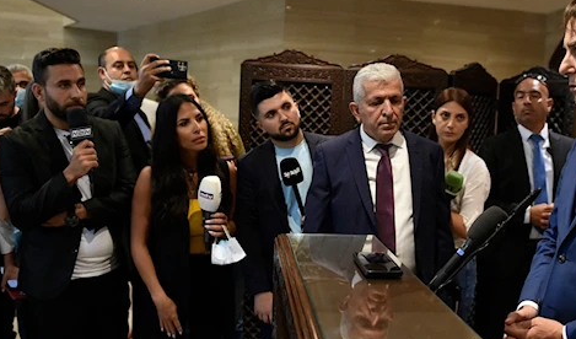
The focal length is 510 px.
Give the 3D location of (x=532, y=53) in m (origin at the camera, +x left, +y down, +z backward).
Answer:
(-2.85, -1.35, -5.77)

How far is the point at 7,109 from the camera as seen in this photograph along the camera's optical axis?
11.6 ft

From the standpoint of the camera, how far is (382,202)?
189 cm

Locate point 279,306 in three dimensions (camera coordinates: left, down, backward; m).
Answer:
(0.02, 0.31, -1.16)

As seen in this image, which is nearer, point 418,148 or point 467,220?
point 418,148

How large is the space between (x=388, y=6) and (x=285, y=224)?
3.89 metres

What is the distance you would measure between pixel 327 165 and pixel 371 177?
18 centimetres

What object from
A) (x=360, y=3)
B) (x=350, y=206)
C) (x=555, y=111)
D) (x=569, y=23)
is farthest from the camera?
(x=360, y=3)

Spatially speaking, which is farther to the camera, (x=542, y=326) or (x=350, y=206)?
(x=350, y=206)

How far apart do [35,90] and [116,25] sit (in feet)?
19.5

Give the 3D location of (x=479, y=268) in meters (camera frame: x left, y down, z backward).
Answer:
(-1.16, 0.60, -3.02)

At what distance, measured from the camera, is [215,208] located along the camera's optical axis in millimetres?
2157

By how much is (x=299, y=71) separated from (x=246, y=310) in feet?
5.49

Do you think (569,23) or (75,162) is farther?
(75,162)

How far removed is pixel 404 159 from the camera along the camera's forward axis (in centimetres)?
196

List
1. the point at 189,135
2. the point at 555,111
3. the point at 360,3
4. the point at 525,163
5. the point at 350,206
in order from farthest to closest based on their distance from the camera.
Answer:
the point at 360,3, the point at 555,111, the point at 525,163, the point at 189,135, the point at 350,206

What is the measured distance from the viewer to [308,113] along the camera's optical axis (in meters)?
3.69

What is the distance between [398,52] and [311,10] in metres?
1.07

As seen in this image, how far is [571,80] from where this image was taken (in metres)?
1.24

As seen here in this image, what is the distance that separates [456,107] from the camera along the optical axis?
2.77m

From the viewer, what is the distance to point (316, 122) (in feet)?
12.2

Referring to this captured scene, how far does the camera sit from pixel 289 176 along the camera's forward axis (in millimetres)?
2233

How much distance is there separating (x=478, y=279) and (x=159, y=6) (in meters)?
5.15
